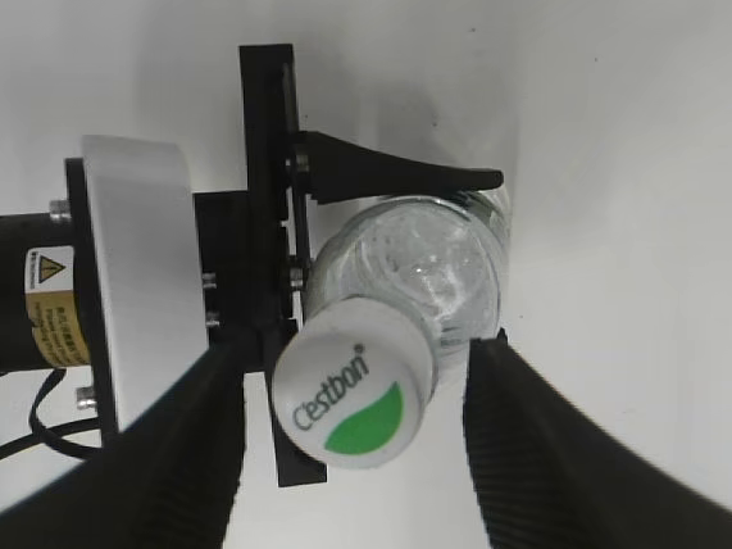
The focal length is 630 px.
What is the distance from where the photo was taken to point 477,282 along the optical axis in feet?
0.58

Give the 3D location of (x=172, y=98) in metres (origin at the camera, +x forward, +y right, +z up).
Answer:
(0.301, -0.093, 0.085)

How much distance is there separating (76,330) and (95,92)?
0.16m

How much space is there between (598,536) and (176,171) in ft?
0.34

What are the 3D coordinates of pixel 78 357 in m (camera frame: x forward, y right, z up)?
(0.203, -0.092, -0.026)

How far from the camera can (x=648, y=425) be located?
0.950 ft

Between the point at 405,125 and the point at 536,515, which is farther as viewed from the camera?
the point at 405,125

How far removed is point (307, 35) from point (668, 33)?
14.9cm

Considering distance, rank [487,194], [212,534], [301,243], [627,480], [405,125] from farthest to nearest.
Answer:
[405,125] > [487,194] > [301,243] > [212,534] > [627,480]

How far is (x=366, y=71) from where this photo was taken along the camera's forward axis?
27.8cm

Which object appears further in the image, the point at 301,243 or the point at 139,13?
the point at 139,13

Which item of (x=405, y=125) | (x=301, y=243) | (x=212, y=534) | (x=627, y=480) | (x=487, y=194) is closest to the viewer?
(x=627, y=480)

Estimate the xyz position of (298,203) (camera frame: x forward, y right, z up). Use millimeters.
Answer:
(205, -22, 23)

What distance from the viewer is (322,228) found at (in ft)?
0.98

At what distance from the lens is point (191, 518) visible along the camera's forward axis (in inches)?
3.44

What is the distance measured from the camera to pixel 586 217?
272 millimetres

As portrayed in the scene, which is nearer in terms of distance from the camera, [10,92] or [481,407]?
[481,407]

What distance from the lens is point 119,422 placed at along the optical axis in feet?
0.44

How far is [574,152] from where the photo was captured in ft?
0.87

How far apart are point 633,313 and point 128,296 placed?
22.3 cm

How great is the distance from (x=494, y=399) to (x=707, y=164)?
8.04 inches

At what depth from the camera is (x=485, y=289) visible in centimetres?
17.8

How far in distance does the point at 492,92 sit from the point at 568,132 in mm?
36
